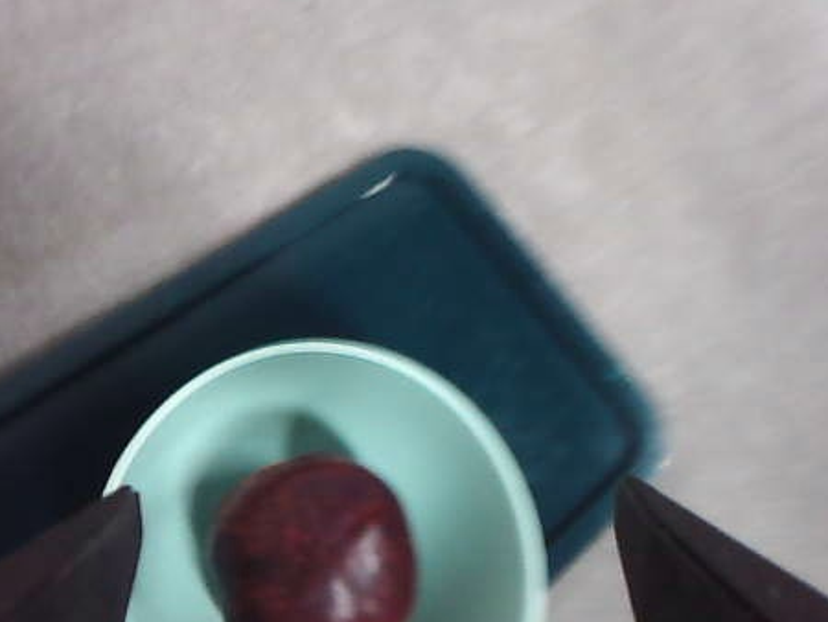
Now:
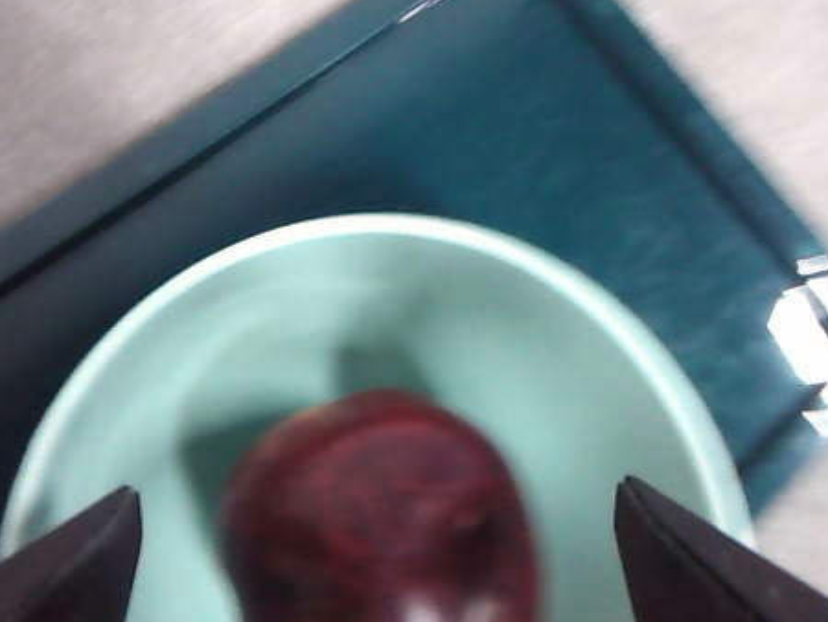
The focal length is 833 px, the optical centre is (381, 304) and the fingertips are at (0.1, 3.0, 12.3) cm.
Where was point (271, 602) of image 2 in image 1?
[245, 578]
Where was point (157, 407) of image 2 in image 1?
[172, 463]
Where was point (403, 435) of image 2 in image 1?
[333, 475]
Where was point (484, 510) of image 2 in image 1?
[382, 522]
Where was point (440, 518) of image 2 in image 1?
[353, 524]
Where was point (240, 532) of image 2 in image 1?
[228, 537]
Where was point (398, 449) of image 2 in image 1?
[329, 483]
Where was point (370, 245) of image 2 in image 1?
[318, 360]
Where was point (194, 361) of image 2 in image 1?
[197, 434]
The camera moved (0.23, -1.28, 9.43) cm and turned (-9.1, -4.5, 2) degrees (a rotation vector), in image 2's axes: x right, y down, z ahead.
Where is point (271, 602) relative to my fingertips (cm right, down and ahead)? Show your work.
Match in image 1: (245, 578)
Lens distortion: small
With the camera's turn undone = (245, 578) rotated by (9.1, 4.5, -2) degrees = (322, 439)
Parallax in y = 439 - 602 = -163 px
Pixels from centre = 439 - 304 = 135 px
Depth = (focal length × move down - pixels from centre × move ahead) / parallax = (833 × (-1.28) - 135 × 9.43) / (-163) = (-1066.24 - 1273.05) / (-163) = -2339.29 / (-163) = 14.4 cm
Right of the camera = (x - centre x) × depth / focal length = (271 - 381) × 14.4 / 833 = -1.9 cm
Down from the camera = (y - centre y) × depth / focal length = (602 - 304) × 14.4 / 833 = 5.2 cm
Offset = (right, down, depth) - fingertips = (-1.9, 5.2, 14.4) - (0.1, 3.0, 12.3) = (-2.0, 2.2, 2.1) cm
Between the fingers? no
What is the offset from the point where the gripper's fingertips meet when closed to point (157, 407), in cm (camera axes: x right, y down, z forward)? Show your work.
Match in image 1: (172, 463)
Lens distortion: small
With the camera's turn undone = (172, 463) rotated by (9.1, 4.5, -2) degrees = (247, 333)
Parallax in x = 247 - 157 = 90 px
Pixels from centre = 247 - 381 = -134 px
Depth = (focal length × move right - pixels from centre × move ahead) / parallax = (833 × 0.23 - (-134) × 9.43) / 90 = (191.59 - (-1263.62)) / 90 = 1455.21 / 90 = 16.2 cm
Right of the camera = (x - centre x) × depth / focal length = (157 - 381) × 16.2 / 833 = -4.4 cm
Down from the camera = (y - centre y) × depth / focal length = (407 - 304) × 16.2 / 833 = 2.0 cm
Offset = (right, down, depth) - fingertips = (-4.4, 2.0, 16.2) - (0.1, 3.0, 12.3) = (-4.5, -1.0, 3.9) cm
Between the fingers? no
